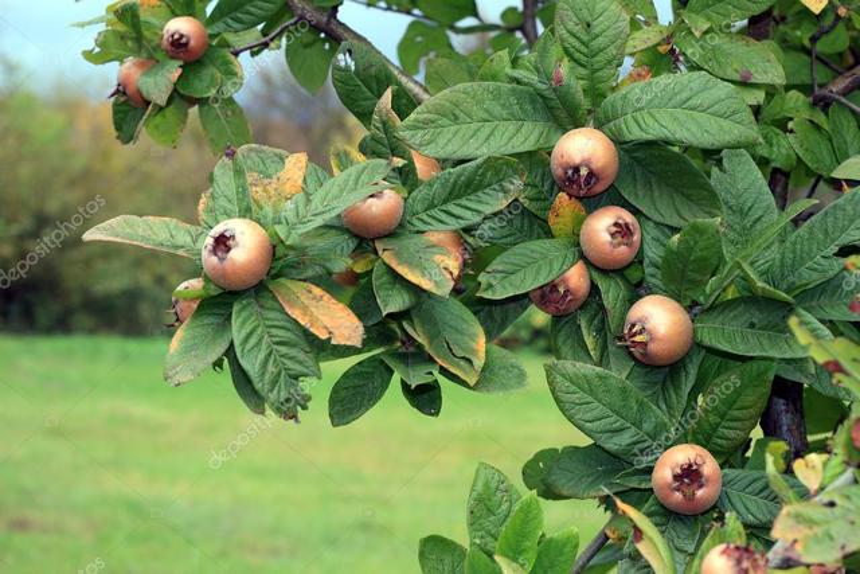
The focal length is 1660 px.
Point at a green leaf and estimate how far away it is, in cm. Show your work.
Position in the image: (481, 123)
Edge pixels: (401, 127), (552, 118)
Size in pixels = sqrt((552 - 401)^2 + (127 - 118)^2) = 151 px
Real size ≈ 8.5 cm
Depth = focal length * real size / size in pixels = 1660 * 8.5 / 151 = 93.4 cm
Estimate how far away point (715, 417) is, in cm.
91.7
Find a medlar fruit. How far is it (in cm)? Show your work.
Position in the image: (237, 254)
Edge pixels: (218, 285), (257, 223)
Size in pixels = sqrt((257 - 218)^2 + (285 - 223)^2) = 73 px
Real size ≈ 3.8 cm
Depth = focal length * real size / size in pixels = 1660 * 3.8 / 73 = 86.4 cm
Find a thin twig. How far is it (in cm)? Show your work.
Position in the image: (268, 38)
Edge pixels: (234, 55), (300, 20)
Size in pixels = sqrt((300 - 234)^2 + (55 - 20)^2) = 75 px
Real size ≈ 5.3 cm
Depth = focal length * real size / size in pixels = 1660 * 5.3 / 75 = 117.3 cm
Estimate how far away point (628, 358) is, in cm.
94.3
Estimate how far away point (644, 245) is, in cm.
95.6
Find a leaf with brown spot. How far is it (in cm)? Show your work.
Position in the image: (319, 312)
Edge pixels: (269, 281), (363, 339)
Size in pixels = sqrt((363 - 269)^2 + (339 - 281)^2) = 110 px
Real size ≈ 5.8 cm
Depth = focal length * real size / size in pixels = 1660 * 5.8 / 110 = 87.5 cm
